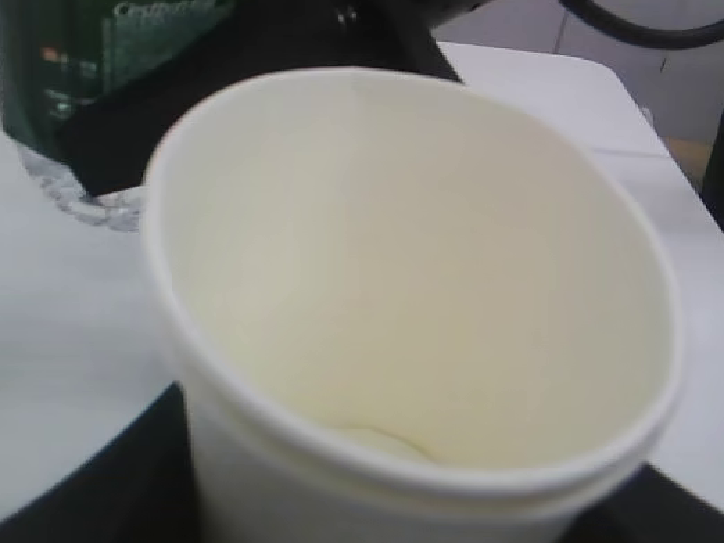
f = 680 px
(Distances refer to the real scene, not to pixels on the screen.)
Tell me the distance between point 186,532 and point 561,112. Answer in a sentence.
Measured in 3D, the distance from point 186,532 to point 561,112 is 38.7 cm.
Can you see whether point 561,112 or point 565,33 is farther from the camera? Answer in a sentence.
Between point 565,33 and point 561,112, the one that lies farther from the camera is point 565,33.
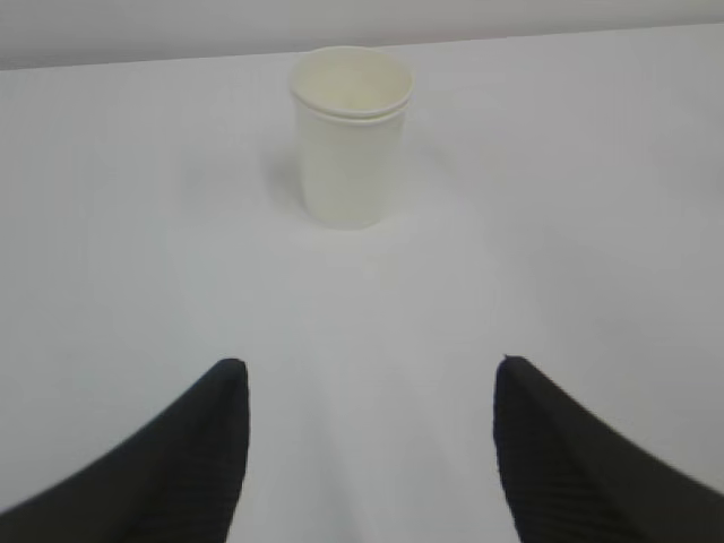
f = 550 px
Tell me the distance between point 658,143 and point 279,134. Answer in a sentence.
Measured in 3D, the distance from point 658,143 to point 279,134 is 29.0 cm.
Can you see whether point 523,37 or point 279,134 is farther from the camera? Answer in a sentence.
Between point 279,134 and point 523,37, the one that lies farther from the camera is point 523,37.
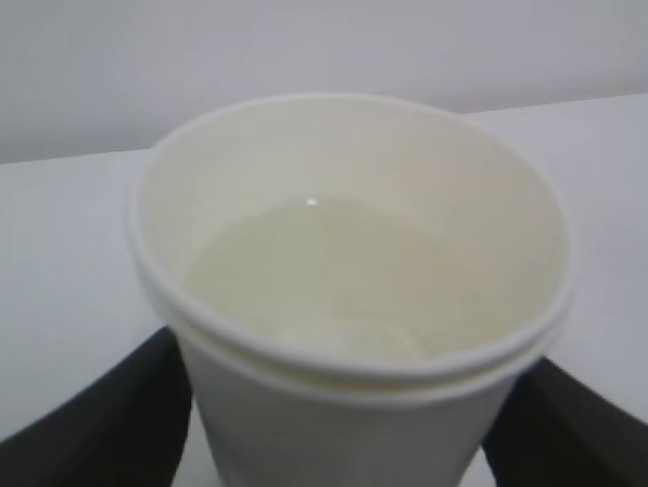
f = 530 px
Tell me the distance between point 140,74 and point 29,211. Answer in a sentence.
Measured in 3D, the distance from point 140,74 to point 29,211 is 8.9 cm.
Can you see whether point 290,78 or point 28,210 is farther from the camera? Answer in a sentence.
Between point 28,210 and point 290,78, the one that lies farther from the camera is point 290,78.
